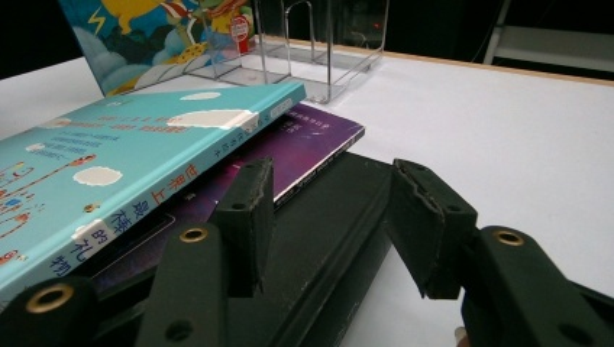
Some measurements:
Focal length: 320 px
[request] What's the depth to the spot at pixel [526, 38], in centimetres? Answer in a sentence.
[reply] The z-distance from the camera to the spot at pixel [526, 38] is 149.3 cm.
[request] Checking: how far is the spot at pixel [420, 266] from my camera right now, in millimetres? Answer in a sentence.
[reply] The spot at pixel [420, 266] has a depth from the camera of 81 mm.
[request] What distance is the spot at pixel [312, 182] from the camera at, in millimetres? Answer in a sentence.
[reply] The spot at pixel [312, 182] is at a depth of 168 mm.
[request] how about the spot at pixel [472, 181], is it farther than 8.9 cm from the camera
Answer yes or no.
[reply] yes
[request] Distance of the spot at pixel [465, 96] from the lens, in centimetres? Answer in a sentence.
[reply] Along the camera's viewing axis, the spot at pixel [465, 96] is 32.3 cm out.
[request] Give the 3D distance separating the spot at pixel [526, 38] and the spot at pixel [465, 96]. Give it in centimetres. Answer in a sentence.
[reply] The actual distance between the spot at pixel [526, 38] and the spot at pixel [465, 96] is close to 157.5 cm.
